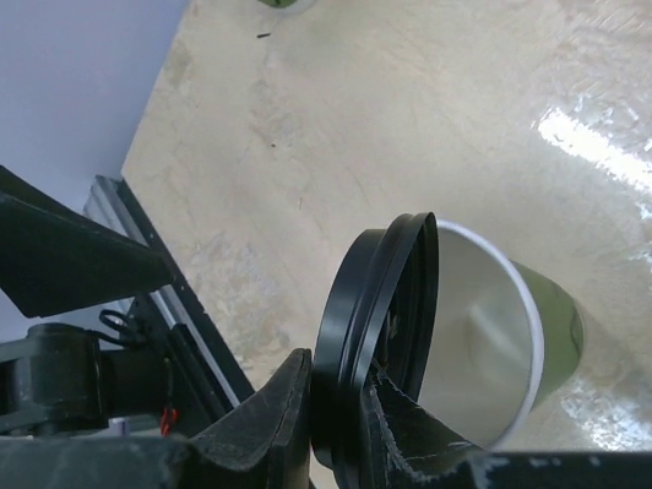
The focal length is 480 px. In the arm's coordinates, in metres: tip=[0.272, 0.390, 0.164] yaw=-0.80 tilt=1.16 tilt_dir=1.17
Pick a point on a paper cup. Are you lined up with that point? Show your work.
Paper cup: pixel (509, 333)
Where the gripper would land if it went straight down: (508, 361)
Offset right in the picture ≈ 0.001 m
Offset up in the picture ≈ 0.013 m
Picture right, in the arm's axes = (cos(yaw), sin(yaw)) = (cos(-0.80), sin(-0.80)) = (0.697, -0.717)
Picture up, in the arm's axes = (-sin(yaw), cos(yaw)) = (0.717, 0.697)
Move = offset right * picture right + offset up * picture up = 0.001 * (0.697, -0.717) + 0.013 * (0.717, 0.697) = (0.010, 0.008) m
Goal = tip + move = (0.272, 0.390) + (0.010, 0.008) = (0.282, 0.398) m
Distance to move = sqrt(0.010^2 + 0.008^2) = 0.013 m
Lined up (within 0.02 m)? 0.013 < 0.02, so yes
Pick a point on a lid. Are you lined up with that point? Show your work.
Lid: pixel (379, 315)
Where the gripper would land if it went straight down: (508, 361)
Offset right in the picture ≈ 0.029 m (as if seen from straight overhead; perspective puts the point's pixel left of the landing spot)
Offset up in the picture ≈ 0.011 m
Picture right, in the arm's axes = (cos(yaw), sin(yaw)) = (cos(-0.80), sin(-0.80)) = (0.697, -0.717)
Picture up, in the arm's axes = (-sin(yaw), cos(yaw)) = (0.717, 0.697)
Move = offset right * picture right + offset up * picture up = 0.029 * (0.697, -0.717) + 0.011 * (0.717, 0.697) = (0.028, -0.013) m
Goal = tip + move = (0.272, 0.390) + (0.028, -0.013) = (0.300, 0.377) m
Distance to move = sqrt(0.028^2 + (-0.013)^2) = 0.031 m
Lined up (within 0.02 m)? 0.031 >= 0.02, so no
